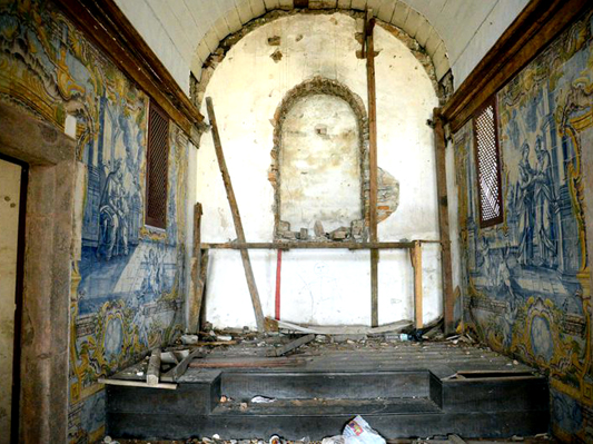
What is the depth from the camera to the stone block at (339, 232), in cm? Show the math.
Edge pixels: (329, 233), (350, 233)
Physical span parallel to the image plane ≈ 33.2 cm
Span in the image = 350 - 329 = 21 px
Focal length ≈ 390 px
Depth = focal length * physical span / span in the image = 390 * 33.2 / 21 = 616.6 cm
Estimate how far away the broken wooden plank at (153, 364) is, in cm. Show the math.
Edge pixels: (155, 348), (151, 386)
Physical span parallel to the image plane ≈ 35.3 cm
Span in the image = sqrt((155 - 151)^2 + (386 - 348)^2) = 38 px
Depth = focal length * physical span / span in the image = 390 * 35.3 / 38 = 362.3 cm
